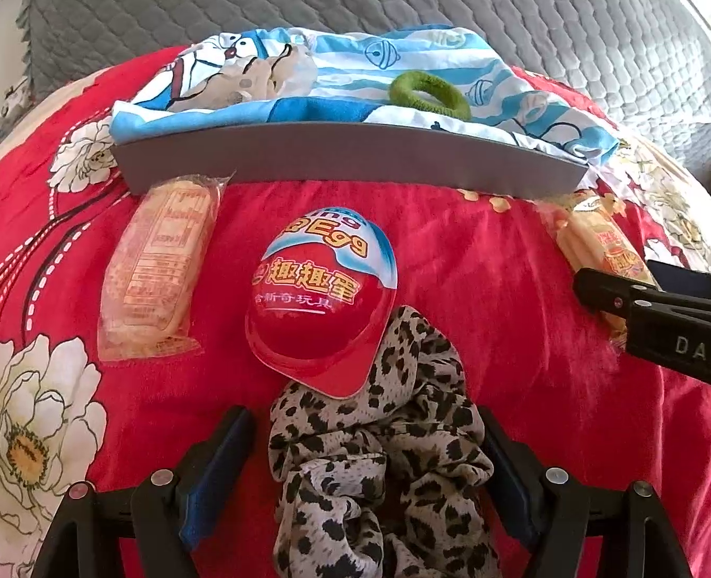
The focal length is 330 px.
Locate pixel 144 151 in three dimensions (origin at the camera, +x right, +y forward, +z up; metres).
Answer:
(-0.115, 0.140, 0.078)

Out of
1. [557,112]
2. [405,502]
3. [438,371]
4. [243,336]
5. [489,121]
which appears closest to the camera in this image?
[405,502]

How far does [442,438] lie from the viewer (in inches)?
3.02

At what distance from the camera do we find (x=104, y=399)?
0.098 metres

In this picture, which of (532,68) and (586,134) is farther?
(532,68)

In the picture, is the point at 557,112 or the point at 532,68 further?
the point at 532,68

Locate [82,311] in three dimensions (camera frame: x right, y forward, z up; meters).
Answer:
(-0.136, 0.119, -0.007)

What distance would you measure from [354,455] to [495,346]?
76 mm

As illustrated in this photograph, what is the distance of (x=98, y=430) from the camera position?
0.090 meters

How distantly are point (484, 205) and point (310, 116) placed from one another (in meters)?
0.106

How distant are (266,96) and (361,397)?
0.175 meters

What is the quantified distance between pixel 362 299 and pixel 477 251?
0.262 feet

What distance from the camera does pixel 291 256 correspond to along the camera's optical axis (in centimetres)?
9.6

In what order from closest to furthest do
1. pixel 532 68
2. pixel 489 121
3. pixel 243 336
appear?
pixel 243 336, pixel 489 121, pixel 532 68

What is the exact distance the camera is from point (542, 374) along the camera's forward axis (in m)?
0.113

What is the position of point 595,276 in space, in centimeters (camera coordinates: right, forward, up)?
(11.6, 12.7, 0.9)

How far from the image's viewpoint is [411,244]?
0.487 ft

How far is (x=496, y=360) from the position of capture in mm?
117

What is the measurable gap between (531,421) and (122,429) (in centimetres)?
15.7

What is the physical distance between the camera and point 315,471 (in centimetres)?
6.2

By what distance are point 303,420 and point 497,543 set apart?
0.080 m

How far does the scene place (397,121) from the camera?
15.3cm

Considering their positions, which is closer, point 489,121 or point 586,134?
point 586,134
